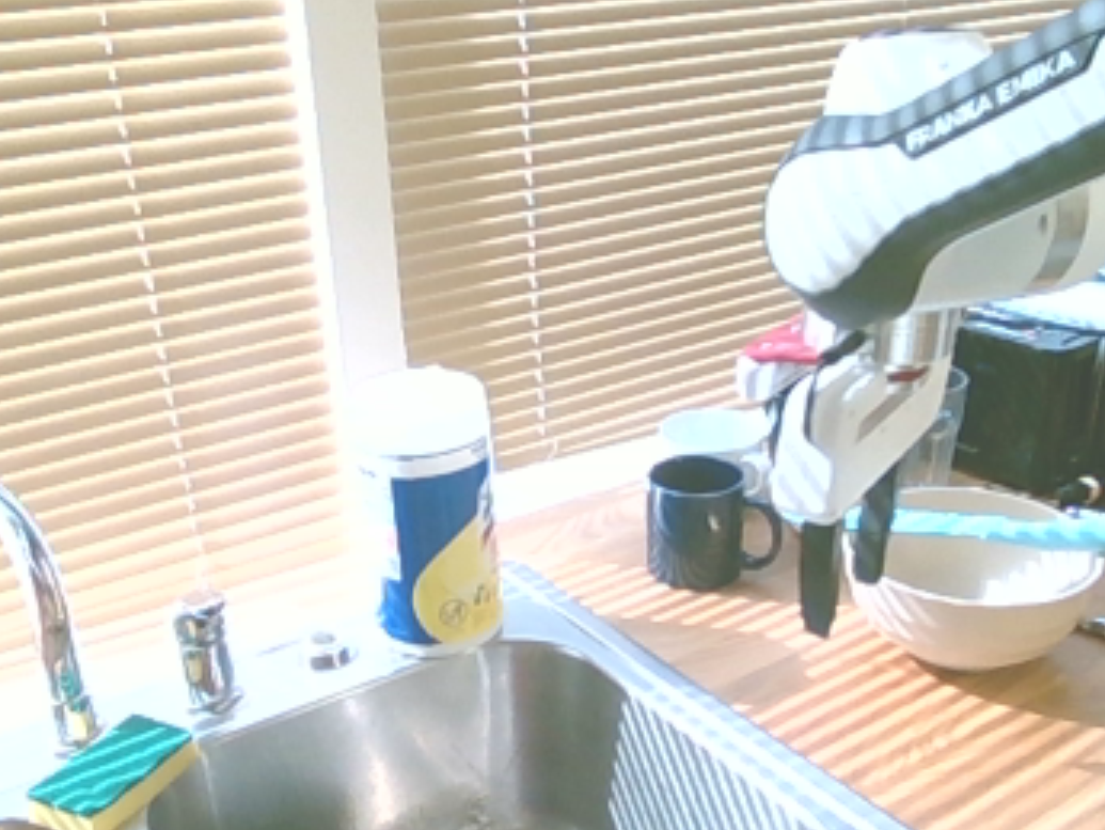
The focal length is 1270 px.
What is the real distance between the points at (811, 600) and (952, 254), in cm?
26.6
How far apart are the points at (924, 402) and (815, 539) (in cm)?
13.1
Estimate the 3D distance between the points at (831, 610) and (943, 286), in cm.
24.7
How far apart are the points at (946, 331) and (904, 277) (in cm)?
16.2
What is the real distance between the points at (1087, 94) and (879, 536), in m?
0.416
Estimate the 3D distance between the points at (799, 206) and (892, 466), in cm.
28.2
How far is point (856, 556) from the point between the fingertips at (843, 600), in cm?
4.3
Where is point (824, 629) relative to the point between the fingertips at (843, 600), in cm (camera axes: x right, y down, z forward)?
-2.3, 1.3, -4.0
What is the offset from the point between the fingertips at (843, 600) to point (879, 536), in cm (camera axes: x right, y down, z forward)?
2.7, -4.0, 1.5
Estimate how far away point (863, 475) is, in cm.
73.1
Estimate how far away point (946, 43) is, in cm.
64.9
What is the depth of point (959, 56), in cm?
64.5
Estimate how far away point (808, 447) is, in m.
0.690
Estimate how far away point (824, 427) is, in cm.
68.3
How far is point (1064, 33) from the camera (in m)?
0.467
